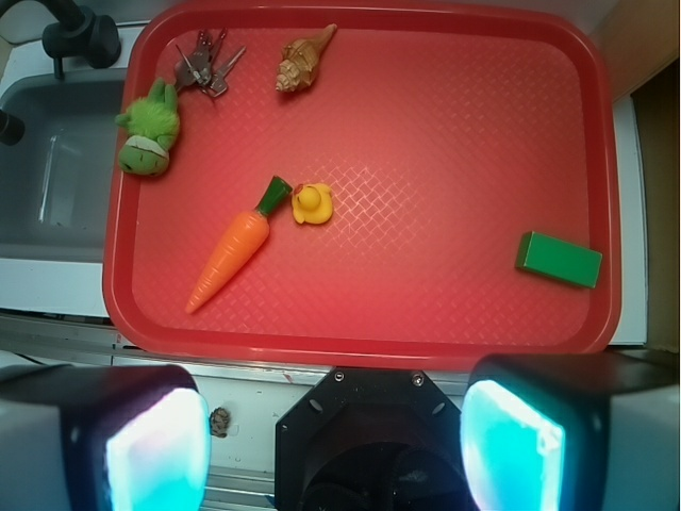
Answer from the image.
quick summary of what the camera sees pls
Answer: A red tray by a sink holds a toy carrot, a rubber duck, a green plush, a bunch of keys, a shell and a green block, with gripper parts at the bottom edge.
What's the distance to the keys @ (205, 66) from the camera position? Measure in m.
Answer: The camera is 0.295 m from the keys @ (205, 66).
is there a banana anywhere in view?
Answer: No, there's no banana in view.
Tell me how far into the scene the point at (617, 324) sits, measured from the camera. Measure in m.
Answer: 0.261 m, roughly.
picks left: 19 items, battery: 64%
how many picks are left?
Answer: 19 items
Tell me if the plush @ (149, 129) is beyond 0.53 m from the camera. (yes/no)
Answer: No
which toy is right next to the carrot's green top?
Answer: the yellow rubber duck
